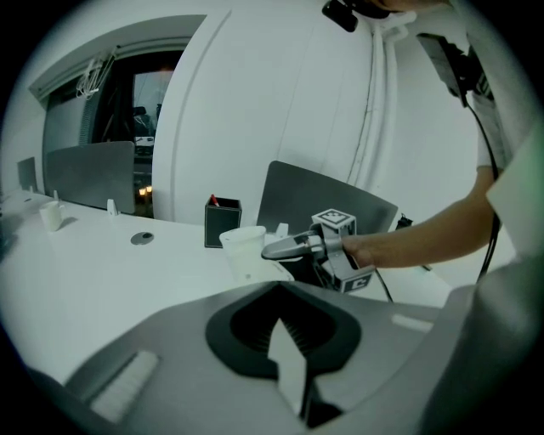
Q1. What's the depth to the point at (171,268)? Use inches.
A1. ~8.4 in

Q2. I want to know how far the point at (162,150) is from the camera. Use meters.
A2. ~0.386 m

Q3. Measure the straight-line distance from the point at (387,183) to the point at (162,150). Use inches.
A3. ~48.4 in

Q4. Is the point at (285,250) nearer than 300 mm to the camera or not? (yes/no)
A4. Yes

